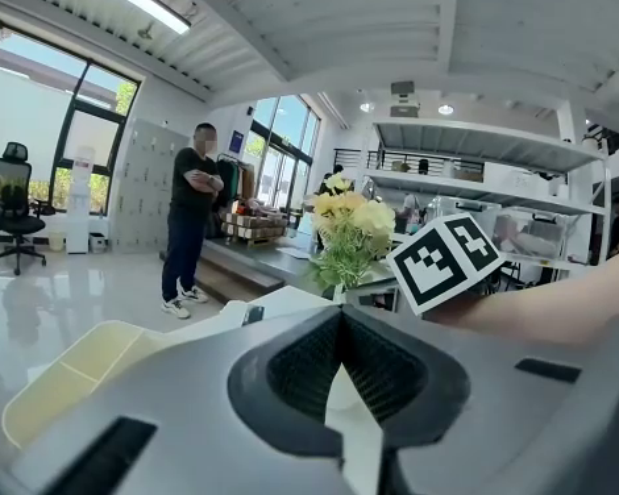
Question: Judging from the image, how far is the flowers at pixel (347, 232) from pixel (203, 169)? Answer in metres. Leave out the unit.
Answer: 1.69

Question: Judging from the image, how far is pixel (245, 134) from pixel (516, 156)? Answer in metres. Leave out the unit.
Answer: 4.61

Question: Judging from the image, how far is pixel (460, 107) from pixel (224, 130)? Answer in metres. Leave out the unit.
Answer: 6.91

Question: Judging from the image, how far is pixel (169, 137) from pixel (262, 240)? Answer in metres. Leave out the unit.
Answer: 2.19

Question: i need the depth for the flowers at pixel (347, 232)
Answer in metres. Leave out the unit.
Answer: 0.29

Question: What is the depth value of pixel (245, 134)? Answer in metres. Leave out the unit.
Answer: 3.86

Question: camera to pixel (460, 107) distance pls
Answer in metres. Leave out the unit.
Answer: 4.20

